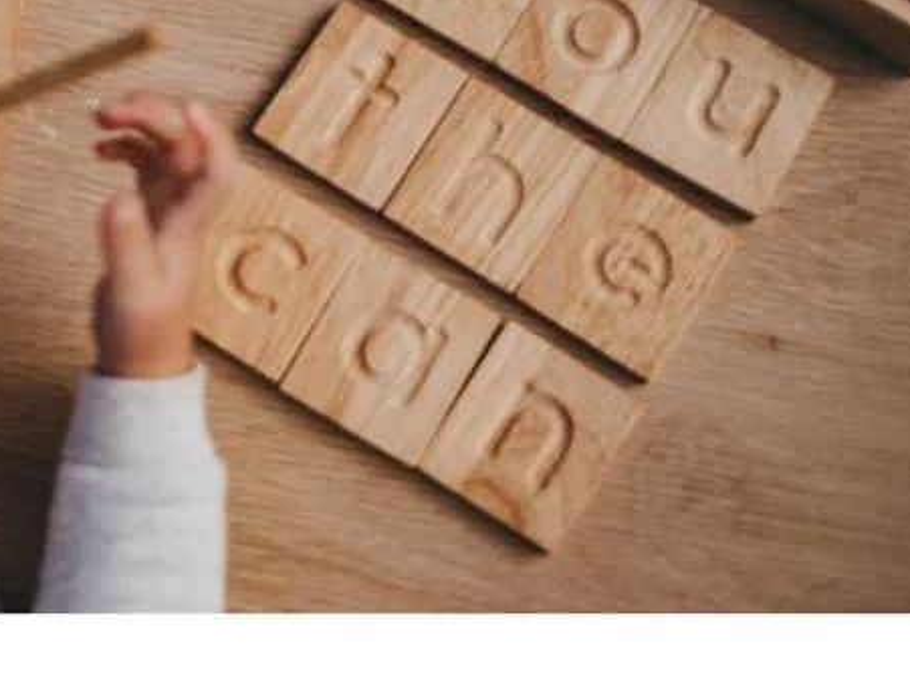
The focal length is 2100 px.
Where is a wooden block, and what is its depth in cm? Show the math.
Pixel: (531, 436)
Edges: (491, 513), (570, 360)
Apparent span = sqrt((570 - 491)**2 + (513 - 360)**2) = 172 px
Actual span ~ 5.9 cm
Depth = focal length * actual span / apparent span = 2100 * 5.9 / 172 = 72.0 cm
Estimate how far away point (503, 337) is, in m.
0.725
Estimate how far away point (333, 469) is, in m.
0.716
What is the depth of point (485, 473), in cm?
71.2
